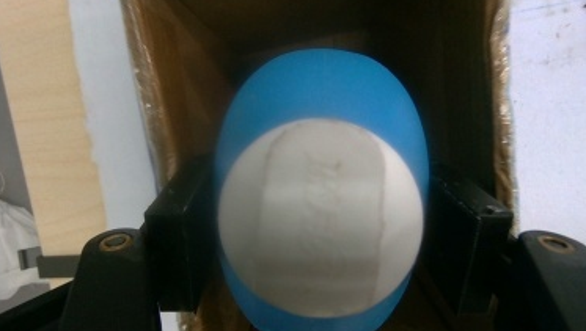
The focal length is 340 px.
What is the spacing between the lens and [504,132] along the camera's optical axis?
0.10m

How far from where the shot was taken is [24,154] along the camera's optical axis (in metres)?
0.29

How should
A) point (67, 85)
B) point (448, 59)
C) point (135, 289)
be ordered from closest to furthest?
1. point (135, 289)
2. point (448, 59)
3. point (67, 85)

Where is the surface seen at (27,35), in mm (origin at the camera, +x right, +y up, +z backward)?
(-224, 110, -276)

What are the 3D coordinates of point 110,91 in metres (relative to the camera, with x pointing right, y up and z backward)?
(-0.145, 0.059, -0.265)

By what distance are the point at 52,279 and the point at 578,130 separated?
44.2cm

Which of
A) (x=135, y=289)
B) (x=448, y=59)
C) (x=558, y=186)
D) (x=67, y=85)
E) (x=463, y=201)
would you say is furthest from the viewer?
(x=67, y=85)

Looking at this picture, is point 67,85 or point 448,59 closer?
point 448,59

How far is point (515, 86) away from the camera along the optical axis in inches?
9.62

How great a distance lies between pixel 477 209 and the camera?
7.4cm

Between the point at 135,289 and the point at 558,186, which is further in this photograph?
the point at 558,186

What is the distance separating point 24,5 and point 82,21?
0.06 metres

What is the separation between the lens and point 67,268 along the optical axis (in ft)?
0.97

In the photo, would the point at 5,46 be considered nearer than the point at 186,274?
No

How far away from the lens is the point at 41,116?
0.929 ft

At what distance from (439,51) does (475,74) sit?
0.03 meters

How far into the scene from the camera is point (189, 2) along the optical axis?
128 mm

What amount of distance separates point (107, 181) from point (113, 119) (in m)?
0.05

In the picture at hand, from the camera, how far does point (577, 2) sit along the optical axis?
237 mm

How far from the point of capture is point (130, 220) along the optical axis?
277 mm

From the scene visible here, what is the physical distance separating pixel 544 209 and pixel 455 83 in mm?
197

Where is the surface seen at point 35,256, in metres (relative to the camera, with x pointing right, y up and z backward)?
(-0.244, -0.086, -0.310)

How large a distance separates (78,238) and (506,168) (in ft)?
1.07
